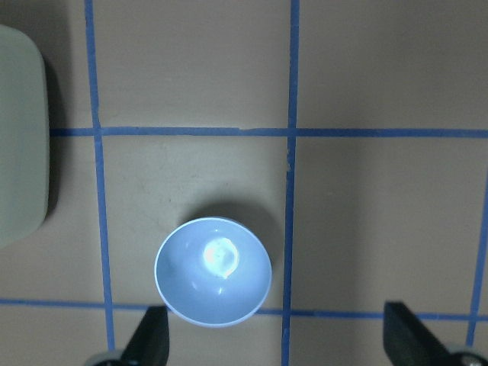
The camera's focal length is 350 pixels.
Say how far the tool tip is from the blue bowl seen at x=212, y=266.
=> roughly 29.4 centimeters
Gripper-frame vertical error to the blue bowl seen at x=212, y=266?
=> 7.8 centimeters down
